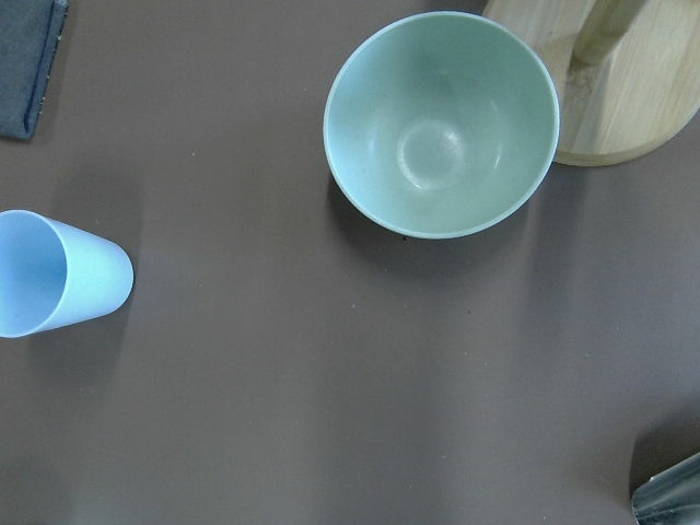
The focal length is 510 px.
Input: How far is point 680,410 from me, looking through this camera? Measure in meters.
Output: About 0.313 metres.
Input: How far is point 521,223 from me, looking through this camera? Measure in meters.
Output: About 0.336 metres.
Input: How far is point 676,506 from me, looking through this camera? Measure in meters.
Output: About 0.300 metres.
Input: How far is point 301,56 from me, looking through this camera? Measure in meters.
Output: About 0.368 metres.
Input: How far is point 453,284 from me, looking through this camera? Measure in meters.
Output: About 0.340 metres.
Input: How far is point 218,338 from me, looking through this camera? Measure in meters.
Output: About 0.365 metres.
